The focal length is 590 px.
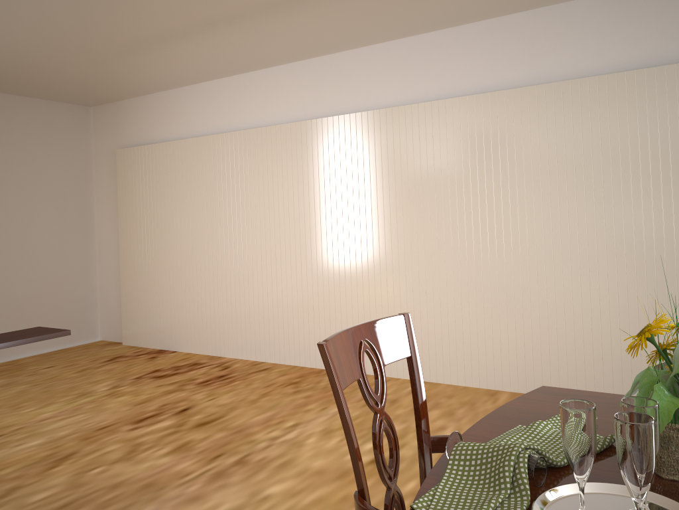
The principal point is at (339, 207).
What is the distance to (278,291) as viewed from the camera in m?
4.79

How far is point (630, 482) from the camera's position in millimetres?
669

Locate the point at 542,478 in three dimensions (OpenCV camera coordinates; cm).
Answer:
(29, 39, 85)

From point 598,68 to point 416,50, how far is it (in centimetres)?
124

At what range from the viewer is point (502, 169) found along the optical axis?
3.80m

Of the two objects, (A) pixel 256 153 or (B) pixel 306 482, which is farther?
(A) pixel 256 153

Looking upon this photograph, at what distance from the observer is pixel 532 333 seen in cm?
371

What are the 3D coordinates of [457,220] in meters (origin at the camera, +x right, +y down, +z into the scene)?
(0.80, 0.09, 3.97)

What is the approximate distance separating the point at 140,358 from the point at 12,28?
289cm

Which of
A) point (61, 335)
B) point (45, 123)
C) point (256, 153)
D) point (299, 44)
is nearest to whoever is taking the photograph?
point (61, 335)

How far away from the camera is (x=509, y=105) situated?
3.78 meters

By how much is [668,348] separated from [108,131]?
5.96 metres

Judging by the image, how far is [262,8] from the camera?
3561mm

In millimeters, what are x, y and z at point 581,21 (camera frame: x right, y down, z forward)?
(1494, -1147, 3612)

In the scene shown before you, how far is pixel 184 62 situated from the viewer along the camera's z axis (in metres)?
4.64

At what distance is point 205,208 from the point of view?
5.22 meters

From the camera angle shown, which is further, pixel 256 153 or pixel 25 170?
pixel 25 170

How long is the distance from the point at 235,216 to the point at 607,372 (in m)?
3.07

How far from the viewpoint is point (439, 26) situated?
404cm

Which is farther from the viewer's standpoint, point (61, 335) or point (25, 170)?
point (25, 170)

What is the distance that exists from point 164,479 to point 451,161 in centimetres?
256

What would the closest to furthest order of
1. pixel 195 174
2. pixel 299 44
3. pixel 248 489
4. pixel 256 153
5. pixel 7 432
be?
pixel 248 489
pixel 7 432
pixel 299 44
pixel 256 153
pixel 195 174

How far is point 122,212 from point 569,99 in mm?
4280
